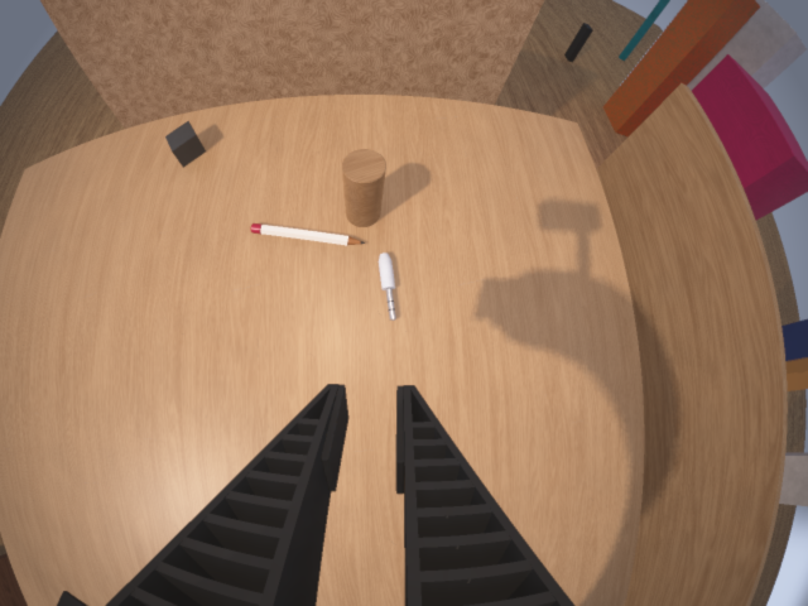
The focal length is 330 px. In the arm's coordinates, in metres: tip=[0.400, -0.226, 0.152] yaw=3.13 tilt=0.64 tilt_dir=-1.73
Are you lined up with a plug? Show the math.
Plug: at (388, 282)
Where the gripper would land if lowered vertically: (367, 389)
Offset right in the image ≈ 0.017 m
Offset up in the image ≈ 0.097 m
Image right, in the arm's axes = (cos(yaw), sin(yaw)) = (cos(3.13), sin(3.13)) = (-1.000, 0.012)
Image up, in the arm's axes = (-sin(yaw), cos(yaw)) = (-0.012, -1.000)
Move = offset right × image right + offset up × image up = 0.017 × (-1.000, 0.012) + 0.097 × (-0.012, -1.000) = (-0.018, -0.097) m
Target = tip + move = (0.400, -0.226) + (-0.018, -0.097) = (0.382, -0.323) m
Length of the move = √((-0.018)² + (-0.097)²) = 0.099 m
Lined up (within 0.02 m)? 0.099 ≥ 0.02, so no
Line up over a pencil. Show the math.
Pencil: at (303, 234)
Where the gripper would land if lowered vertically: (367, 389)
Offset right in the image ≈ -0.066 m
Offset up in the image ≈ 0.143 m
Image right, in the arm's axes = (cos(yaw), sin(yaw)) = (cos(3.13), sin(3.13)) = (-1.000, 0.012)
Image up, in the arm's axes = (-sin(yaw), cos(yaw)) = (-0.012, -1.000)
Move = offset right × image right + offset up × image up = -0.066 × (-1.000, 0.012) + 0.143 × (-0.012, -1.000) = (0.064, -0.144) m
Target = tip + move = (0.400, -0.226) + (0.064, -0.144) = (0.464, -0.370) m
Length of the move = √(0.064² + (-0.144)²) = 0.158 m
Lined up already (within 0.02 m)? 0.158 ≥ 0.02, so no
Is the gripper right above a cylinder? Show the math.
Cylinder: at (364, 186)
Where the gripper would land if lowered vertically: (367, 389)
Offset right in the image ≈ -0.008 m
Offset up in the image ≈ 0.157 m
Image right, in the arm's axes = (cos(yaw), sin(yaw)) = (cos(3.13), sin(3.13)) = (-1.000, 0.012)
Image up, in the arm's axes = (-sin(yaw), cos(yaw)) = (-0.012, -1.000)
Move = offset right × image right + offset up × image up = -0.008 × (-1.000, 0.012) + 0.157 × (-0.012, -1.000) = (0.006, -0.157) m
Target = tip + move = (0.400, -0.226) + (0.006, -0.157) = (0.406, -0.383) m
Length of the move = √(0.006² + (-0.157)²) = 0.157 m
Lined up (within 0.02 m)? 0.157 ≥ 0.02, so no
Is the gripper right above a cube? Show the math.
Cube: at (184, 144)
Where the gripper would land if lowered vertically: (367, 389)
Offset right in the image ≈ -0.224 m
Offset up in the image ≈ 0.251 m
Image right, in the arm's axes = (cos(yaw), sin(yaw)) = (cos(3.13), sin(3.13)) = (-1.000, 0.012)
Image up, in the arm's axes = (-sin(yaw), cos(yaw)) = (-0.012, -1.000)
Move = offset right × image right + offset up × image up = -0.224 × (-1.000, 0.012) + 0.251 × (-0.012, -1.000) = (0.221, -0.254) m
Target = tip + move = (0.400, -0.226) + (0.221, -0.254) = (0.621, -0.480) m
Length of the move = √(0.221² + (-0.254)²) = 0.337 m
Lined up (within 0.02 m)? 0.337 ≥ 0.02, so no
